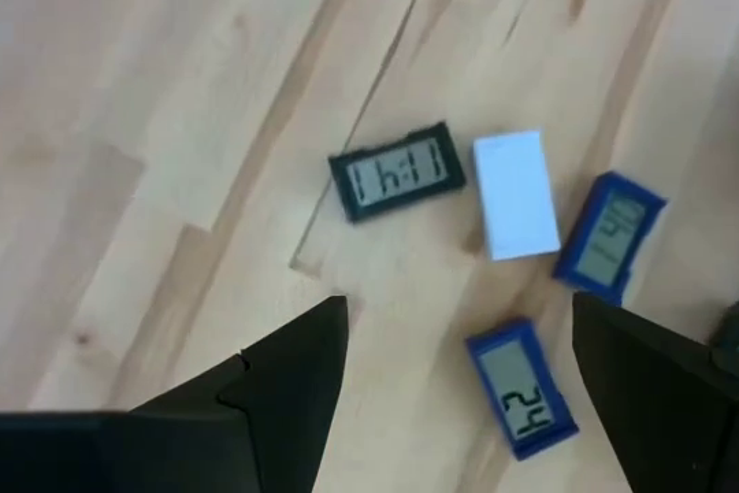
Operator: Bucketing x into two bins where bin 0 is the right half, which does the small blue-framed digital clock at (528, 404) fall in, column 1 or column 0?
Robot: column 0
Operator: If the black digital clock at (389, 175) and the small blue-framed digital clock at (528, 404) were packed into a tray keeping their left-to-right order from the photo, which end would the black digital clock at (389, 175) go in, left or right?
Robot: left
